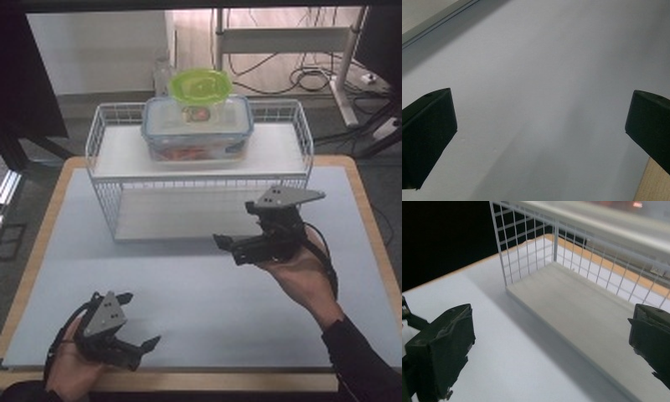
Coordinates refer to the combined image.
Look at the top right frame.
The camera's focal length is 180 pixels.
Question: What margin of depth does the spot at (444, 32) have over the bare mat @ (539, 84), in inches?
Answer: roughly 2.0 inches

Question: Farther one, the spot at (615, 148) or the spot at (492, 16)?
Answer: the spot at (492, 16)

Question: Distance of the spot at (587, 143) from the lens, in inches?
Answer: roughly 5.5 inches

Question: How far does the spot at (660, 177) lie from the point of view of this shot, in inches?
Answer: roughly 4.8 inches

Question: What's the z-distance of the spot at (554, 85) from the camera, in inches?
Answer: roughly 6.8 inches

